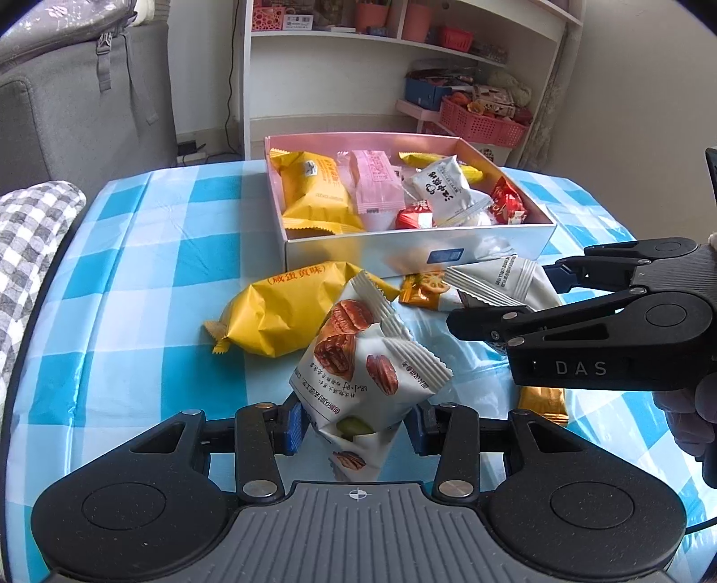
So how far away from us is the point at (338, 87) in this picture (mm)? 1067
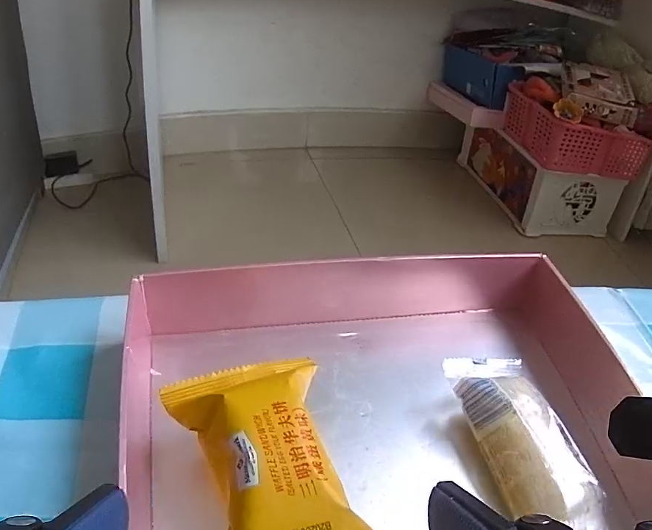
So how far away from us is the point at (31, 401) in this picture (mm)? 254
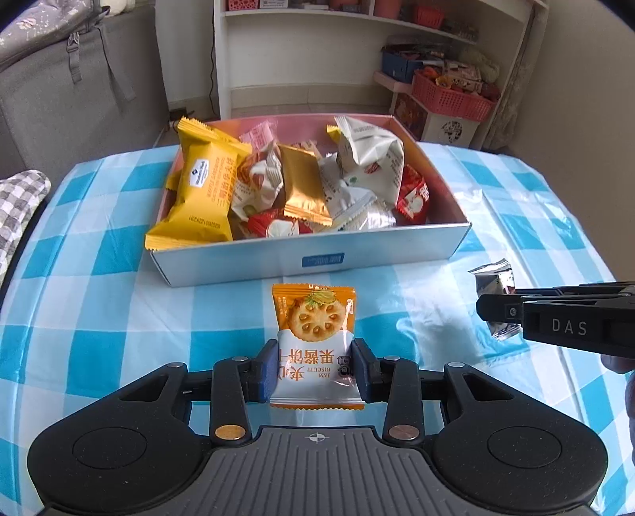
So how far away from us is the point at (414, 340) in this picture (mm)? 208
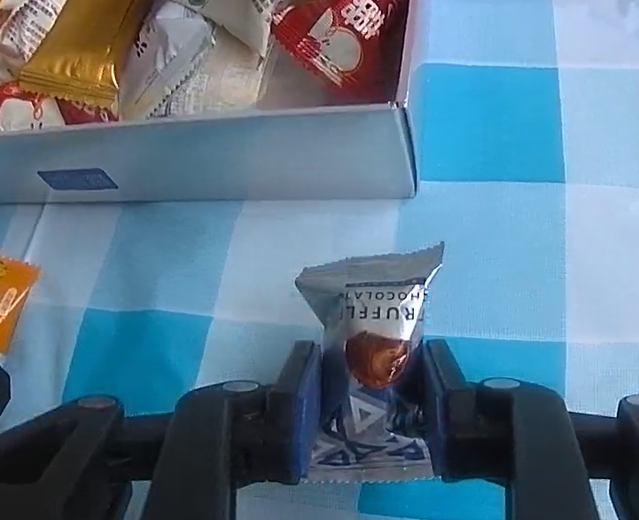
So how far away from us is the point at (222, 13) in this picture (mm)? 232
